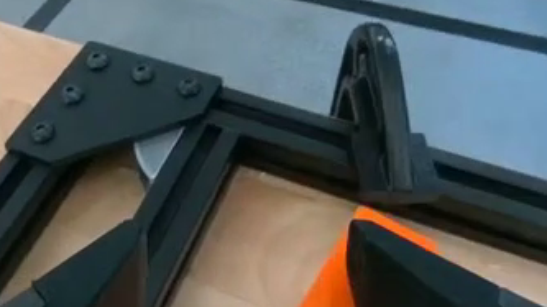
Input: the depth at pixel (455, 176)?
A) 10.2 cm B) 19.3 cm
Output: B
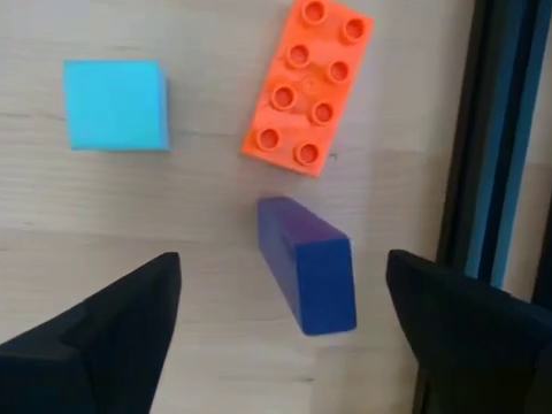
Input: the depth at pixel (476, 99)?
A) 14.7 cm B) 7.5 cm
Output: A
